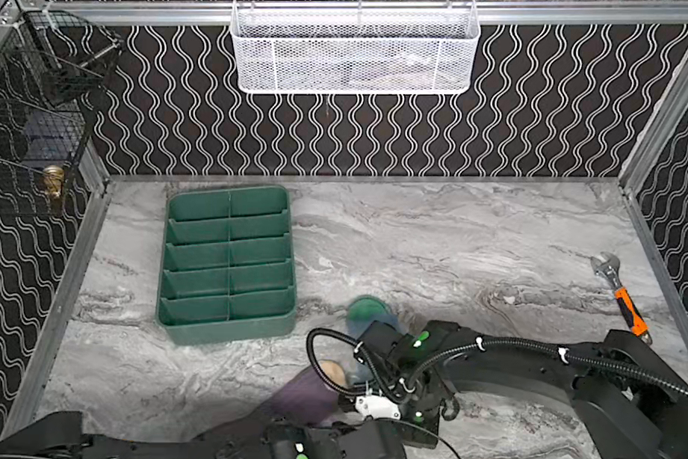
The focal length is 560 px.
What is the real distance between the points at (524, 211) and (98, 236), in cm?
88.2
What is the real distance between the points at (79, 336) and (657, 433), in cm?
89.5
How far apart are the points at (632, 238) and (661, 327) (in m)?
0.204
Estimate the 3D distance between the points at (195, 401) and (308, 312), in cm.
24.8
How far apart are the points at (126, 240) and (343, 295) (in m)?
0.461
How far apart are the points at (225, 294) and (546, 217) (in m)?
0.677
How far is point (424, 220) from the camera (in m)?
1.163
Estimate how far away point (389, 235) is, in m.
1.139
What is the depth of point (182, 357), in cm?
95.6
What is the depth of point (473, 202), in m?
1.194
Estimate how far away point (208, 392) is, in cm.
93.0
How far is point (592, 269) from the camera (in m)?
1.084
